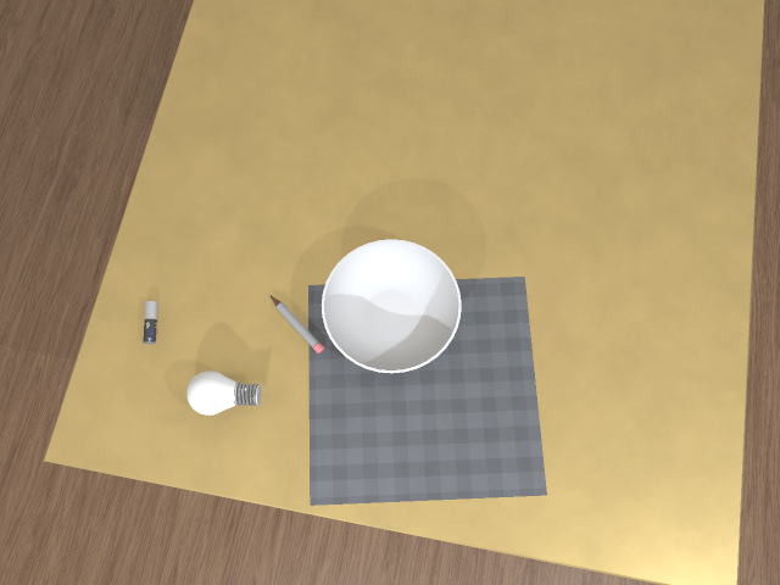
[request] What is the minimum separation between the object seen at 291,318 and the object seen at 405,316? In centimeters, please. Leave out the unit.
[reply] 2.6
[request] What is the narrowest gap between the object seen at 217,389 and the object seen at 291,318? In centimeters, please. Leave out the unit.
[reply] 7.5
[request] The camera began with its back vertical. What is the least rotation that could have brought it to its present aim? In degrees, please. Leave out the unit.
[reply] 72
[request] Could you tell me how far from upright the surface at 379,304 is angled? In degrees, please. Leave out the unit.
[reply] 90
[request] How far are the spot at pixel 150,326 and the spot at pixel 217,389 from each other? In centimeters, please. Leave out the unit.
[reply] 12.7
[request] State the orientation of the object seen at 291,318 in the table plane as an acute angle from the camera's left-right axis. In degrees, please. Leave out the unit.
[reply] 47
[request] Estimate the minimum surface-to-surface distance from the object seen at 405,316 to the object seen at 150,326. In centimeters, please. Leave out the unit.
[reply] 20.4
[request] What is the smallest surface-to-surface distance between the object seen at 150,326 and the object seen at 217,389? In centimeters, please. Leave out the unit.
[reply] 7.3
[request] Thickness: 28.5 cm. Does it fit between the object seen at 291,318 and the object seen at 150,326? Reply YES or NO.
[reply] NO
